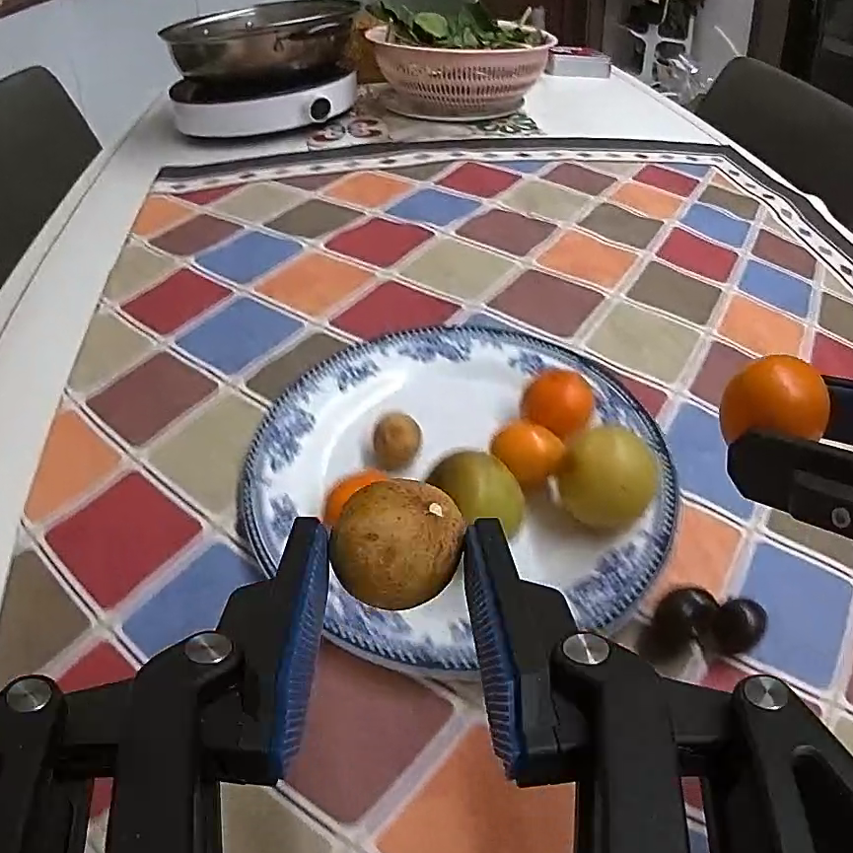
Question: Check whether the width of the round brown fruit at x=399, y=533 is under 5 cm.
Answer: yes

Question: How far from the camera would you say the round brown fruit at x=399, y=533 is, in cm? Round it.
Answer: around 11 cm

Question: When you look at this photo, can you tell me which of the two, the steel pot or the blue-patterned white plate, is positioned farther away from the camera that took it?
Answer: the steel pot

